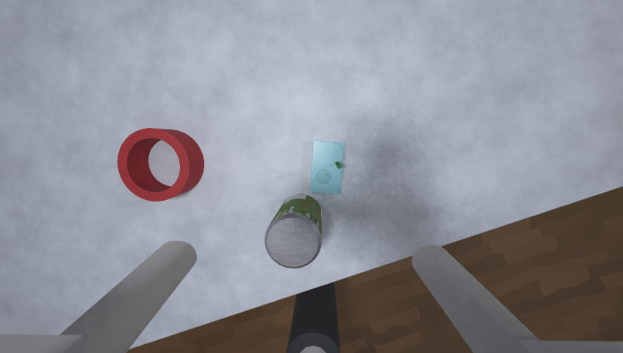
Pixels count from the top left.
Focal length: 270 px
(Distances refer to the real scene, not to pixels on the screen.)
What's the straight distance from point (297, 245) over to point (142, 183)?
~10.1 inches
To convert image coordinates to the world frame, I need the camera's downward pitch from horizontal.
~82°
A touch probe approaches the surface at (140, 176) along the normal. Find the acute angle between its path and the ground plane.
~0°
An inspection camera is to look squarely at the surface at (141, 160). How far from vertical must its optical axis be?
~90°
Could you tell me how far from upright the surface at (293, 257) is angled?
~90°
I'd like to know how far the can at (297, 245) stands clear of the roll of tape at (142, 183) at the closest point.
~5.3 inches
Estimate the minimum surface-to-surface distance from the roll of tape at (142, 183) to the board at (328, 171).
~6.6 inches
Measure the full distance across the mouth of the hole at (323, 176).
~0.9 inches
